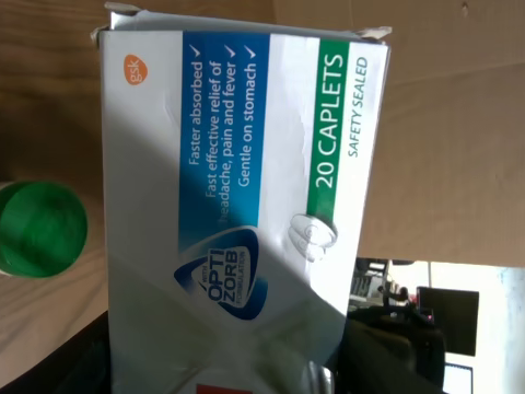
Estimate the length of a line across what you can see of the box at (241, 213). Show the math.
Actual size ≈ 5.0 cm
Opposite edges: (105, 197), (360, 227)
Size in pixels = √((360 - 105)² + (227 - 197)²) = 257 px
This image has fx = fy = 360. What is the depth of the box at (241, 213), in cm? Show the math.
Depth = focal length · actual size / size in pixels = 360 · 5.0 / 257 = 7.0 cm
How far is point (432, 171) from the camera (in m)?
0.746
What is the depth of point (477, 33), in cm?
64.7
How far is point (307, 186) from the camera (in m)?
0.069
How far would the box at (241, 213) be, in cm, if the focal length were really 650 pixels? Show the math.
Depth = focal length · actual size / size in pixels = 650 · 5.0 / 257 = 12.6 cm
